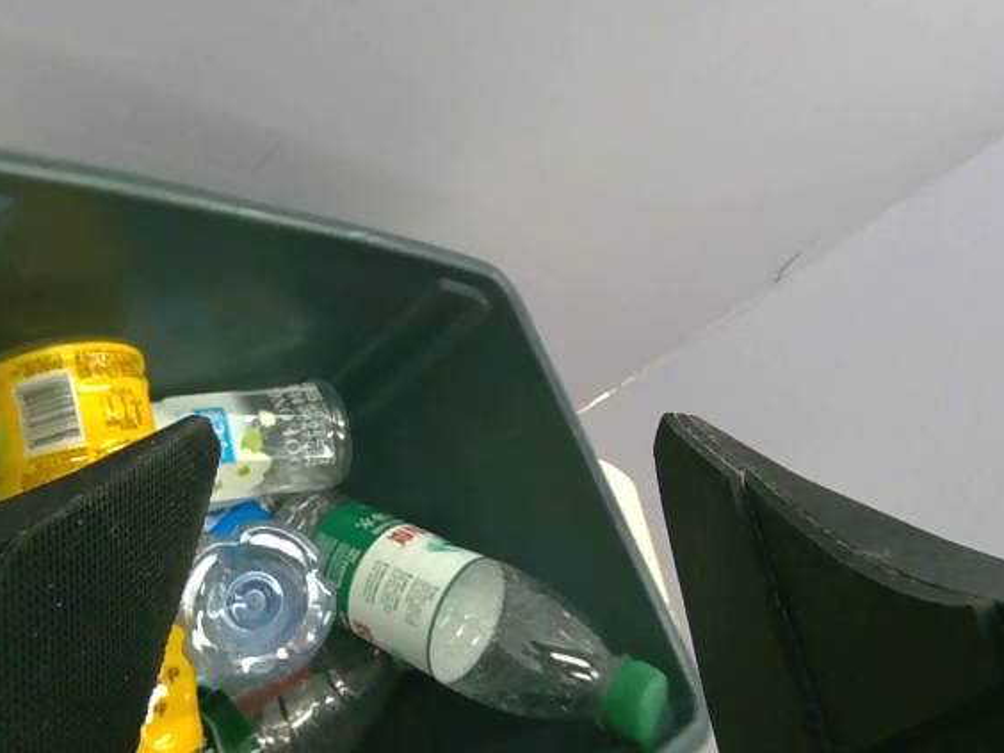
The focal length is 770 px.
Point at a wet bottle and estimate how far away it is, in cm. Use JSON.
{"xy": [461, 615], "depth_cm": 35.7}
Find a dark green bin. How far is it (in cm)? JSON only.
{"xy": [11, 250], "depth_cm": 28.5}
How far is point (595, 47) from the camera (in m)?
0.405
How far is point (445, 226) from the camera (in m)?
0.502
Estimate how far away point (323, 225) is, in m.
0.363
